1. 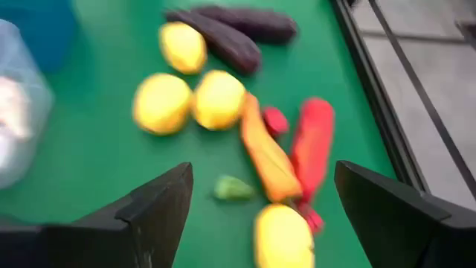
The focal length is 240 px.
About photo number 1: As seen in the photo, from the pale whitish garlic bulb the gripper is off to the right.
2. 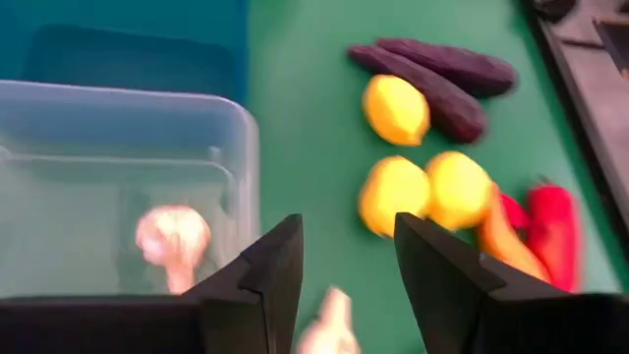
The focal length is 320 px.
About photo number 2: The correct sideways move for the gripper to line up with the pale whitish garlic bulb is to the left.
